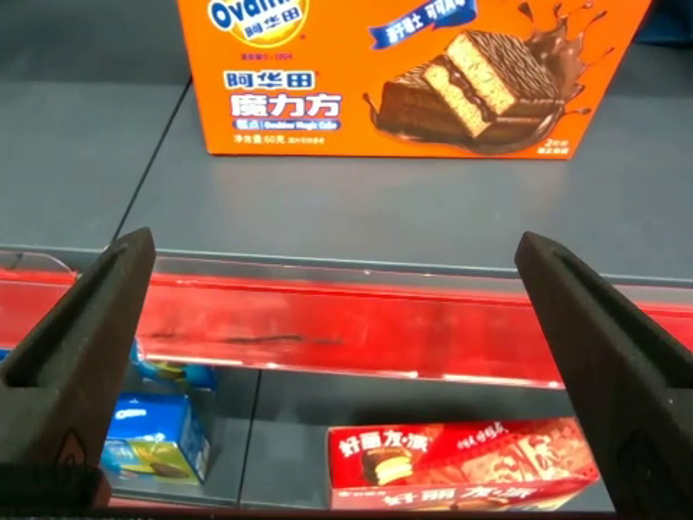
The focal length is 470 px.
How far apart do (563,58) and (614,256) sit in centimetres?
8.8

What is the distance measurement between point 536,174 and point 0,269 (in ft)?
0.833

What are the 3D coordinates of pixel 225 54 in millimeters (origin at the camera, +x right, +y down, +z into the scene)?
(-55, -93, 209)

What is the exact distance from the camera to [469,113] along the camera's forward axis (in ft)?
0.761

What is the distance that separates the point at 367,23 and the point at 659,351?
16.8 cm

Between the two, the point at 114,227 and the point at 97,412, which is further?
the point at 114,227

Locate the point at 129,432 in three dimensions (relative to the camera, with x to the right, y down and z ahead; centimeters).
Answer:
(-21.0, 16.7, 43.9)

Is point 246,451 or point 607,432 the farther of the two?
point 246,451

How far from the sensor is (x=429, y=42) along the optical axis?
0.679 ft

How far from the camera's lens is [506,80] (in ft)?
0.718

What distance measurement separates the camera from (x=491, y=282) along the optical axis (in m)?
0.199

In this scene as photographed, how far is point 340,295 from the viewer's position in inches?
7.67

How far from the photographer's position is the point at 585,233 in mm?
221

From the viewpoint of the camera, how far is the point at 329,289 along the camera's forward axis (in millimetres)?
194

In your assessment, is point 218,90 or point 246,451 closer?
point 218,90

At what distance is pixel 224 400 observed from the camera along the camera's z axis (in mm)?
592

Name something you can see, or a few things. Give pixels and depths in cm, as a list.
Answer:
- orange wafer box [407,72]: 21.7 cm
- red box [467,462]: 46.3 cm

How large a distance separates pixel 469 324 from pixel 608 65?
12.7cm
